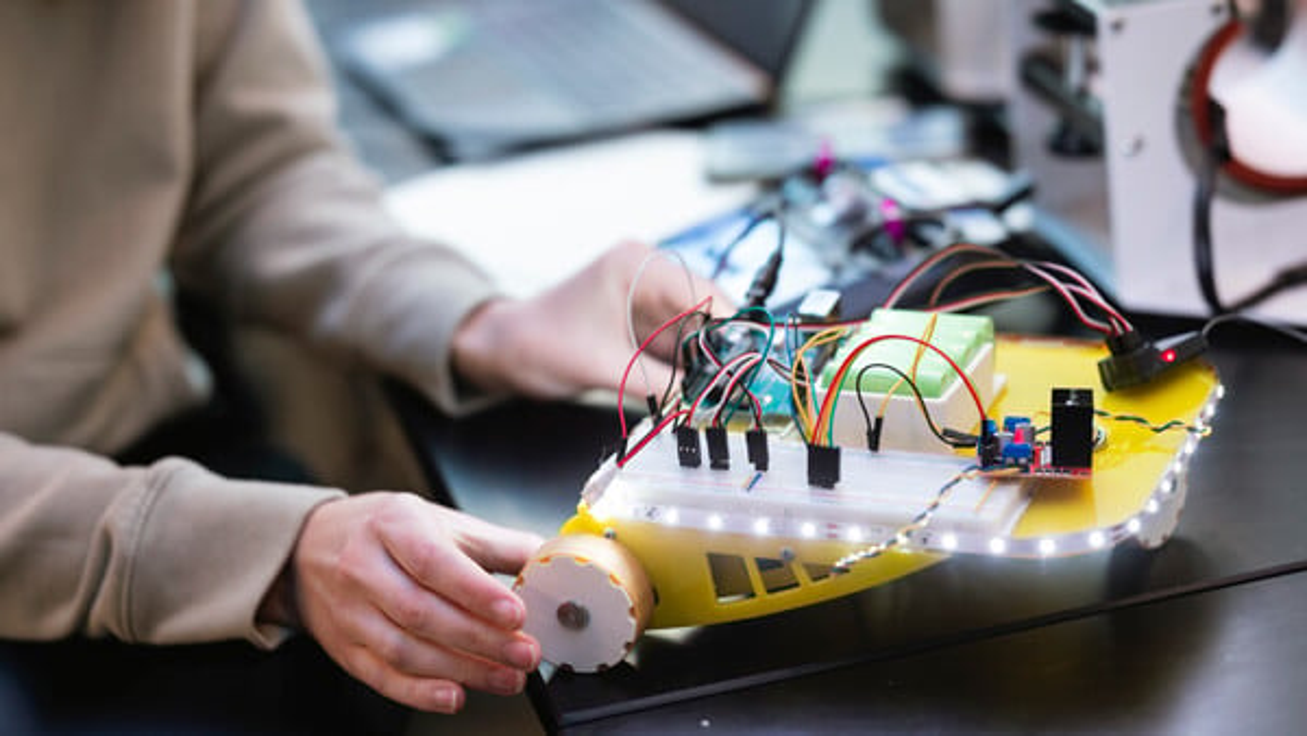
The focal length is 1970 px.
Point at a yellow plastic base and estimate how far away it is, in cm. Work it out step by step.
Pixel: (1046, 512)
Edge pixels: (661, 591), (1216, 388)
Size in pixels = √((1216 - 661)² + (591 - 388)²) = 591 px
Physical size ≈ 22.1 cm
Depth = focal length × physical size / size in pixels = 1970 × 22.1 / 591 = 73.7 cm
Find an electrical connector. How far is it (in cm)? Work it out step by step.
Pixel: (1146, 358)
Edge pixels: (1098, 371), (1205, 340)
Size in pixels = √((1205 - 1098)² + (371 - 340)²) = 111 px
Physical size ≈ 4.3 cm
Depth = focal length × physical size / size in pixels = 1970 × 4.3 / 111 = 76.3 cm
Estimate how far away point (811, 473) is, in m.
0.721
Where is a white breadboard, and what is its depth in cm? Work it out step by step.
Pixel: (798, 501)
Edge pixels: (589, 484), (1024, 501)
Size in pixels = √((1024 - 589)² + (501 - 484)²) = 435 px
Physical size ≈ 16.0 cm
Depth = focal length × physical size / size in pixels = 1970 × 16.0 / 435 = 72.5 cm
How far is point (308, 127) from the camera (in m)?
1.126
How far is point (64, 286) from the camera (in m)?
1.035
